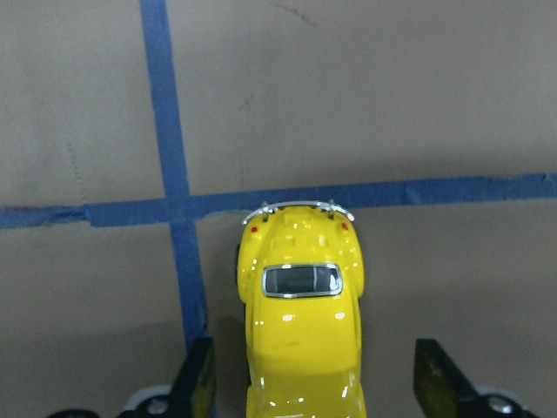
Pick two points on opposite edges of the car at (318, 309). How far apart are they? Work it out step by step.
Real span ~ 4.0 cm
Edge pixels: (246, 310), (360, 309)
Span in the image = sqrt((360 - 246)**2 + (310 - 309)**2) = 114 px
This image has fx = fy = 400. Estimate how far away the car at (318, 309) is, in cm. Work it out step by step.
Depth = focal length * real span / span in the image = 400 * 4.0 / 114 = 14.0 cm
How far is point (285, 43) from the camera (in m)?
0.154
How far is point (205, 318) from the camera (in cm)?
17.3
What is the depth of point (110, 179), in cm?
16.4
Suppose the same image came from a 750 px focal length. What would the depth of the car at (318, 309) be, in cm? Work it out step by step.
Depth = focal length * real span / span in the image = 750 * 4.0 / 114 = 26.3 cm
